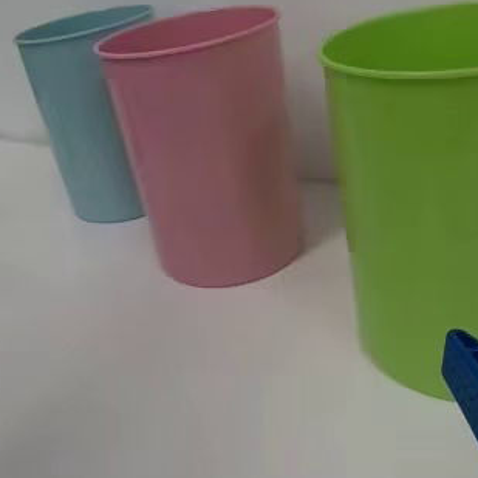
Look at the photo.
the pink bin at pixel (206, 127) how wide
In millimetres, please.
roughly 133 mm

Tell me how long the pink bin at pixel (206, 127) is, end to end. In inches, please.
roughly 9.9 in

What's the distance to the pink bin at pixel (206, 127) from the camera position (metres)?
roughly 0.460 m

